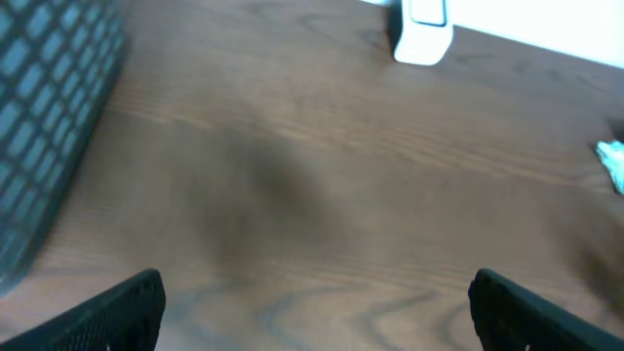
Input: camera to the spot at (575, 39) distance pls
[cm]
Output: 67.8 centimetres from the camera.
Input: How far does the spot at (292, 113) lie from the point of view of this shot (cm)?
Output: Approximately 44.6 centimetres.
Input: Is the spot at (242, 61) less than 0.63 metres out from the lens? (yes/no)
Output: Yes.
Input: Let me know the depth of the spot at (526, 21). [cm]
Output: The spot at (526, 21) sits about 64.7 centimetres away.
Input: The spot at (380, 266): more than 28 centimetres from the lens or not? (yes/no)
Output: Yes.
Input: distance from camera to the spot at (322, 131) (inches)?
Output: Close to 17.5 inches.
